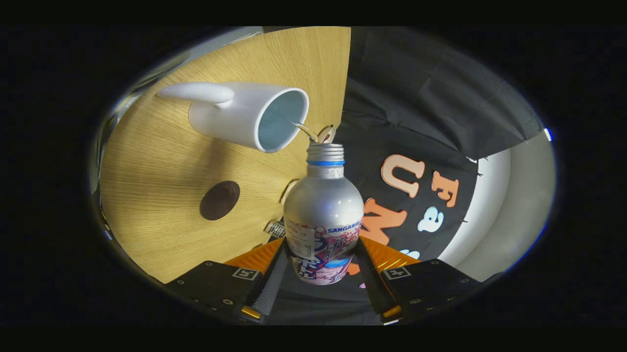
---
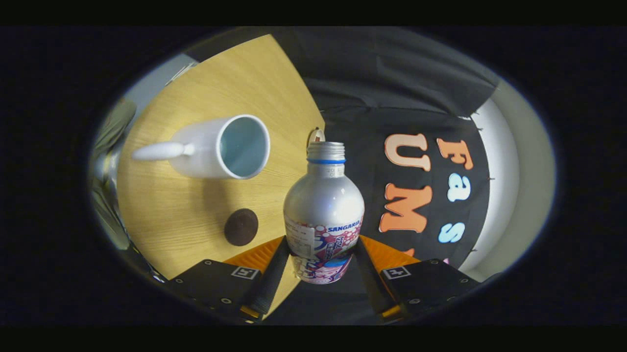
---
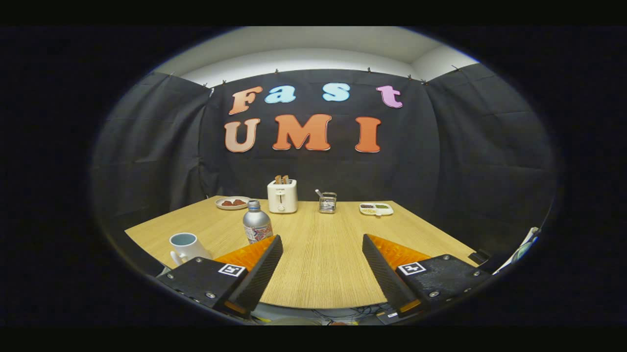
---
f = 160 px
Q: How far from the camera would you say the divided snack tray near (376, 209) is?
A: I'd say 78.1 centimeters.
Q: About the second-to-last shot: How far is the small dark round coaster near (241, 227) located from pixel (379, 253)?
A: I get 27.1 centimeters.
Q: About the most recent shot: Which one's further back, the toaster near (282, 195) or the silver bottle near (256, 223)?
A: That would be the toaster.
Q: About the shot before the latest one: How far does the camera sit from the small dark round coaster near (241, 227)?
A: Depth: 27.8 centimeters.
